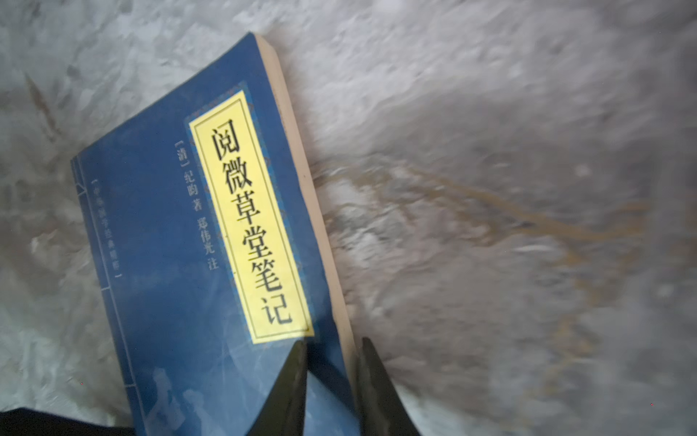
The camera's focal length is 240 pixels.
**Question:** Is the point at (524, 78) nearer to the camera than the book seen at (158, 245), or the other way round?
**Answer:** The point at (524, 78)

